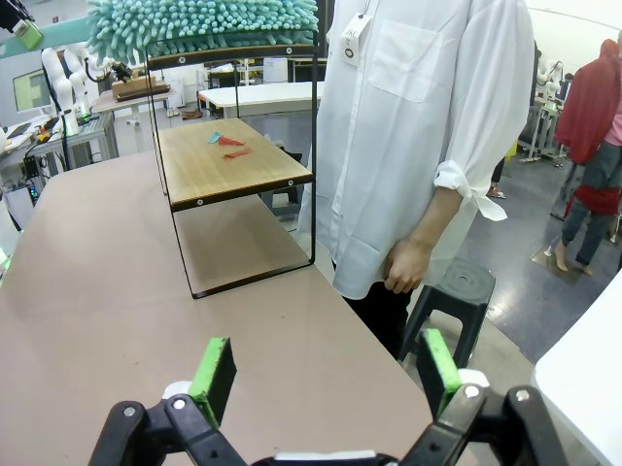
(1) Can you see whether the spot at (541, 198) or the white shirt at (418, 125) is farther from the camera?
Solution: the spot at (541, 198)
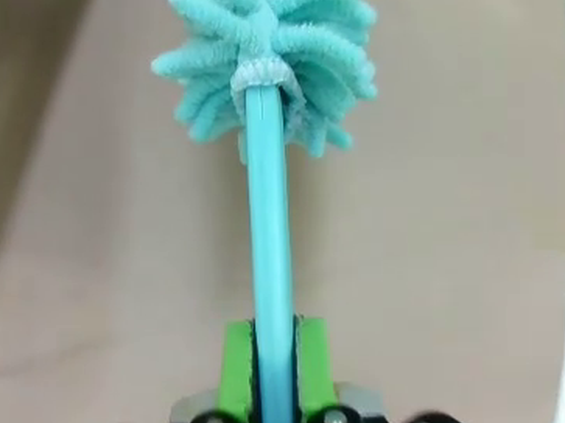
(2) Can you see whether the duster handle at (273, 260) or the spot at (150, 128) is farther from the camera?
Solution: the spot at (150, 128)
